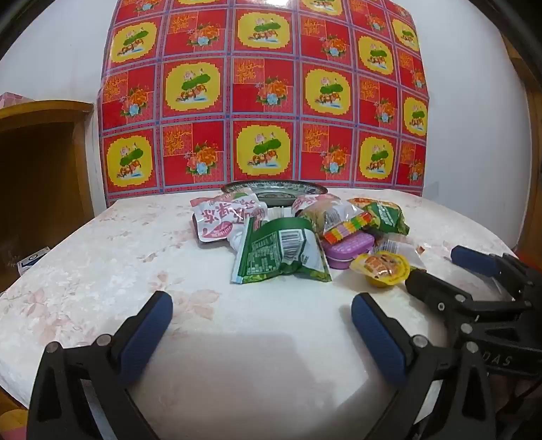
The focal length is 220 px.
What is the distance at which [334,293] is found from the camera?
13.1 cm

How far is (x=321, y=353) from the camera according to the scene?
0.284 feet

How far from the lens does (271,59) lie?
1.222ft

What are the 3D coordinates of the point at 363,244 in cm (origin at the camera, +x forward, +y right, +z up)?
(16.2, 7.5, -1.9)

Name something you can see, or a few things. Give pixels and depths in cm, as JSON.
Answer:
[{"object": "round bench", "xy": [94, 260], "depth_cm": 15.0}]

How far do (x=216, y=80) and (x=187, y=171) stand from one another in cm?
20.3

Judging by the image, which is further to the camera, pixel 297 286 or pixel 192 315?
pixel 297 286

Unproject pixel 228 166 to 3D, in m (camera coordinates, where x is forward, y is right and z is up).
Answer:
(0.438, -0.089, 0.113)

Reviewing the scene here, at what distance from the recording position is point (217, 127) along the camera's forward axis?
1.330ft

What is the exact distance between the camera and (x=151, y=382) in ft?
0.205

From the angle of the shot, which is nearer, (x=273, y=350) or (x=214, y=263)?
(x=273, y=350)

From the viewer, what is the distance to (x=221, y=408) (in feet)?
0.190

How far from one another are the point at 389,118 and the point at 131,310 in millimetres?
627

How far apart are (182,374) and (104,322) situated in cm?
6.4

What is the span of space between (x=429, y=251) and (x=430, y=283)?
0.337ft

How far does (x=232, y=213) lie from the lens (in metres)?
0.195

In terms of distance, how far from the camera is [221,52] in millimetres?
346

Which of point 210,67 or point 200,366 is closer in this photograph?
point 200,366
